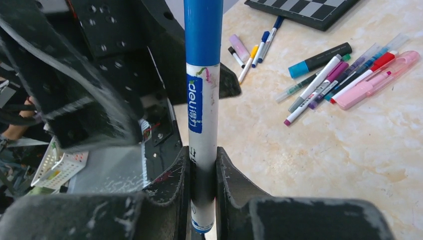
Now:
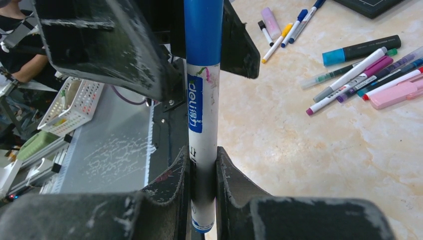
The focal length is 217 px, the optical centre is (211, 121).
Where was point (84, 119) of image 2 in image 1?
[78, 167]
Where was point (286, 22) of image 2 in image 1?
[252, 44]
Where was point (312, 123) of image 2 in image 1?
[291, 132]
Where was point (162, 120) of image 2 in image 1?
[154, 155]
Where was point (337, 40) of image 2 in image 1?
[299, 53]
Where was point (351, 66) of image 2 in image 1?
[315, 75]
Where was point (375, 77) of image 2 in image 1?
[337, 82]
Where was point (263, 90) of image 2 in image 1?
[242, 109]
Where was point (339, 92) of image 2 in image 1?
[309, 100]
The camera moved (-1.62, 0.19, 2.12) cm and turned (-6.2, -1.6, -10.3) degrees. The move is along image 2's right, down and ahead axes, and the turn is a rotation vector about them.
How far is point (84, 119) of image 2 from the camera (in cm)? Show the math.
Match in image 1: (78, 167)
Lens distortion: small
Corrected for the turn = (78, 167) rotated by (6.2, 1.6, 10.3) degrees = (84, 119)
Parallax in x = 84 - 84 = 0 px, too small to triangulate
Depth: about 75.4 cm
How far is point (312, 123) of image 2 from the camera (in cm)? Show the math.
Match in image 1: (291, 132)
Lens distortion: small
Corrected for the turn = (291, 132) rotated by (6.2, 1.6, 10.3) degrees = (296, 123)
Parallax in x = 296 - 312 = -16 px
Pixels from centre = 296 - 211 = 85 px
Depth = (focal length * move right - pixels from centre * move ahead) / parallax = (217 * (-1.62) - 85 * 2.12) / (-16) = (-351.54 - 180.2) / (-16) = -531.74 / (-16) = 33.2 cm
